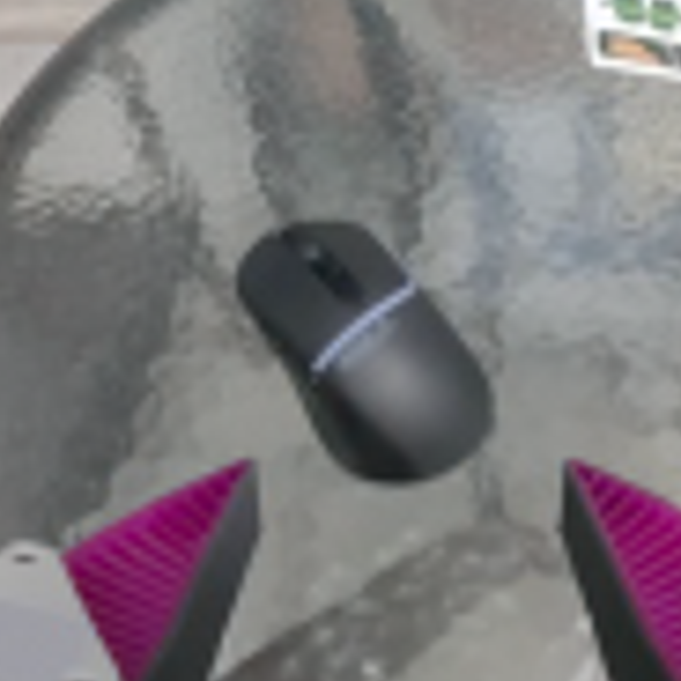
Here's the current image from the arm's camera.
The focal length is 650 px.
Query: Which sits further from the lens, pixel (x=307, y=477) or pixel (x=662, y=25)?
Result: pixel (x=662, y=25)
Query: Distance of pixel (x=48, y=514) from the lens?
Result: 9.0 in, roughly.
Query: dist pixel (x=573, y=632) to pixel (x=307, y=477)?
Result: Somewhere around 4.2 in.
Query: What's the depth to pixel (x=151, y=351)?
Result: Its depth is about 10.3 in.
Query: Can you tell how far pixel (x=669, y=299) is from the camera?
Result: It's roughly 9.8 in from the lens.
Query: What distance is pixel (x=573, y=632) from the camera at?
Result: Around 7.5 in.
